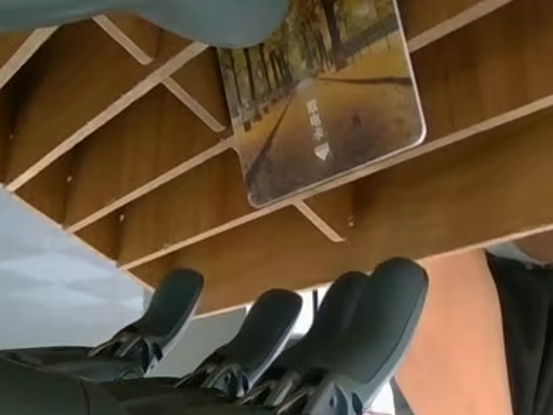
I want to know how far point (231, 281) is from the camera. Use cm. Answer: about 22.9 cm
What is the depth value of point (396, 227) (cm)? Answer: about 17.8 cm
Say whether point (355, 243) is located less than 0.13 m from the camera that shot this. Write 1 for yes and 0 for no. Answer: 0
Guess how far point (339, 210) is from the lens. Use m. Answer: about 0.190 m
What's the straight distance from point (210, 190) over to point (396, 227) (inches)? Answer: about 2.5 in
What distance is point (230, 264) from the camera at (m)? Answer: about 0.232 m
